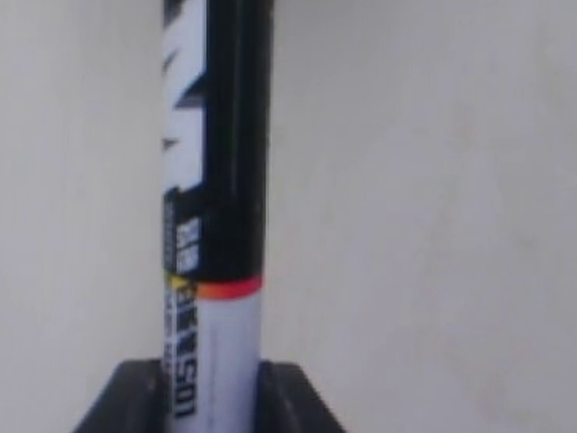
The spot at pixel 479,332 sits 16.5 centimeters from the camera.
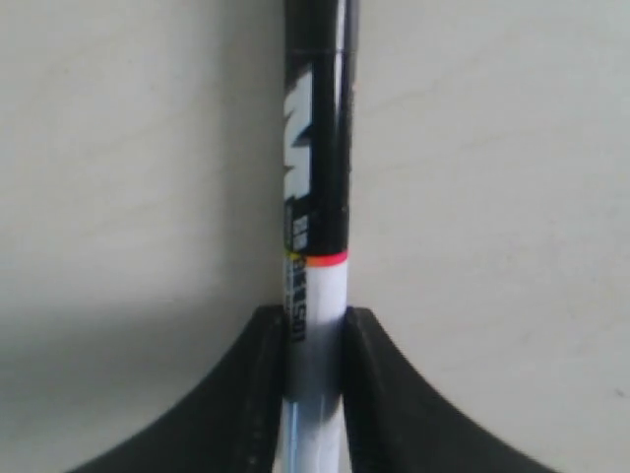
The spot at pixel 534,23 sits 10.5 centimeters from the camera.
